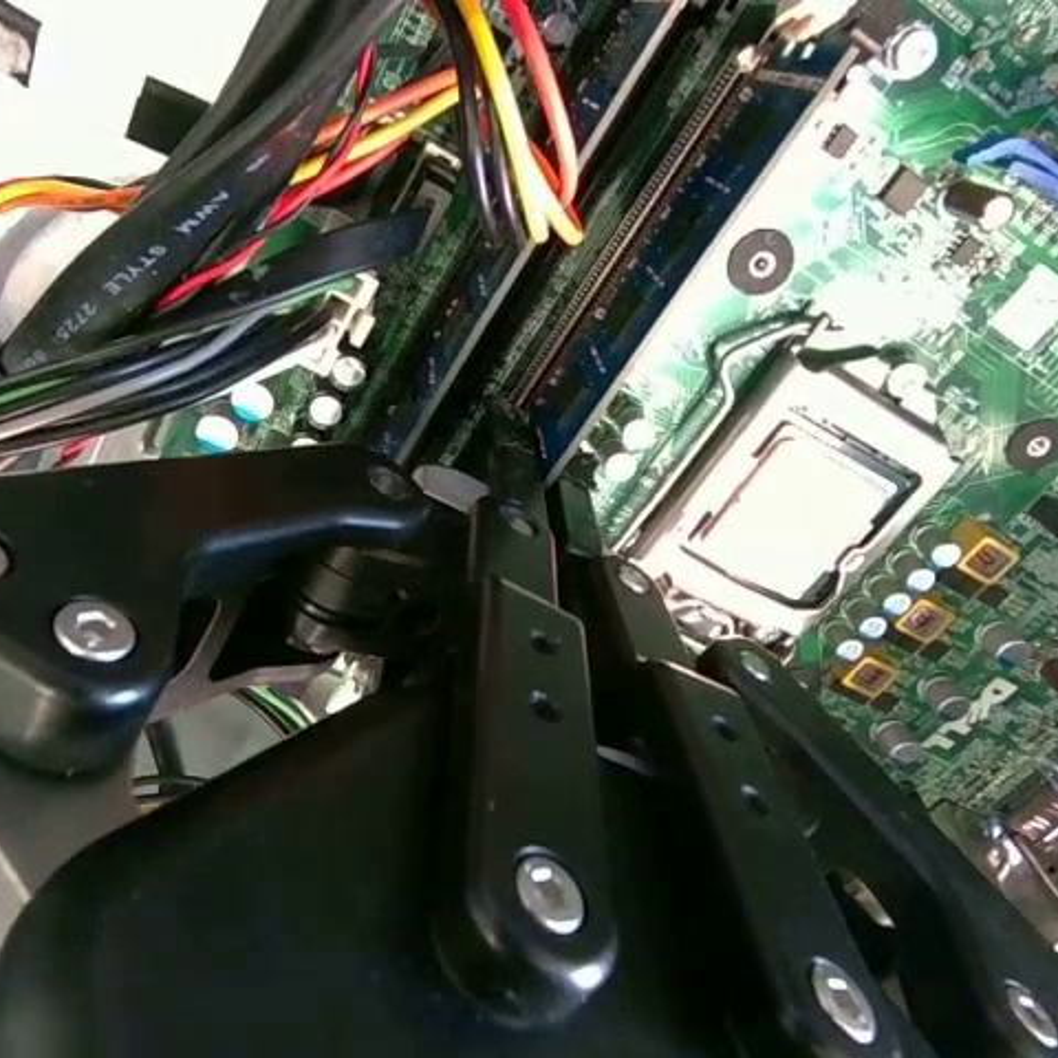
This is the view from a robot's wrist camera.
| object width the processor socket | 5.3 cm |
